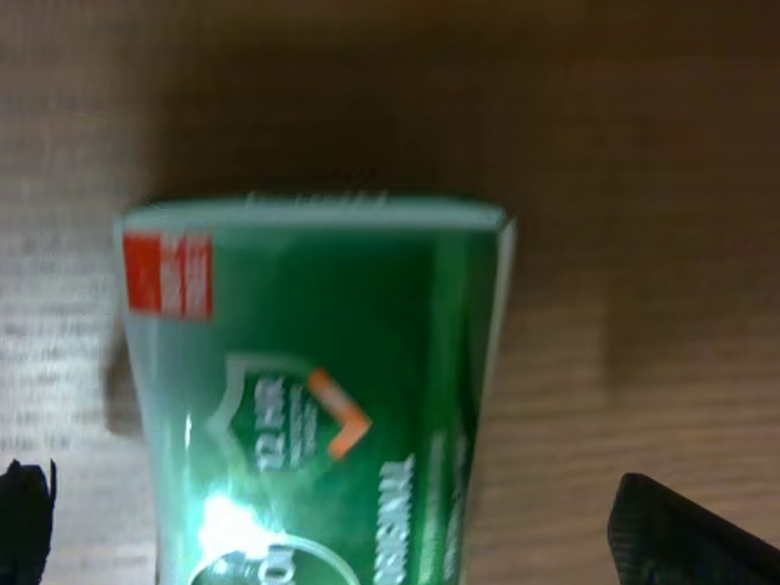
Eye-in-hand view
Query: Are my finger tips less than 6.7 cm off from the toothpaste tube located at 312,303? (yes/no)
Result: yes
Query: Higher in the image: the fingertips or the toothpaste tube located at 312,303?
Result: the toothpaste tube located at 312,303
